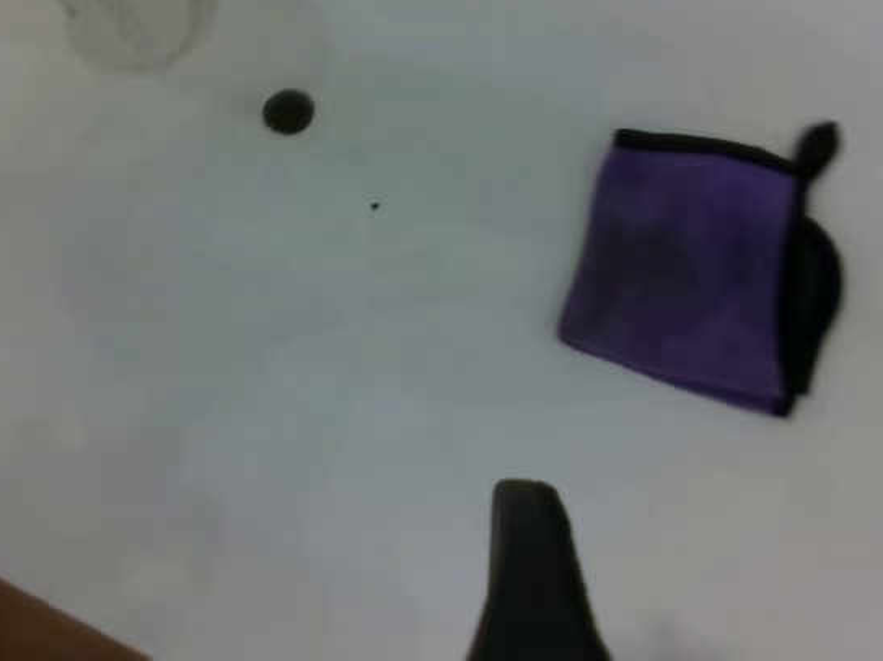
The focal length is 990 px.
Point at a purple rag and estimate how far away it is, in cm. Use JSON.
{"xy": [707, 282], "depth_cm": 47.1}
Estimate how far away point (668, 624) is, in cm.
42.7
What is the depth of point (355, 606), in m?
0.443
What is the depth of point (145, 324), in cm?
50.4
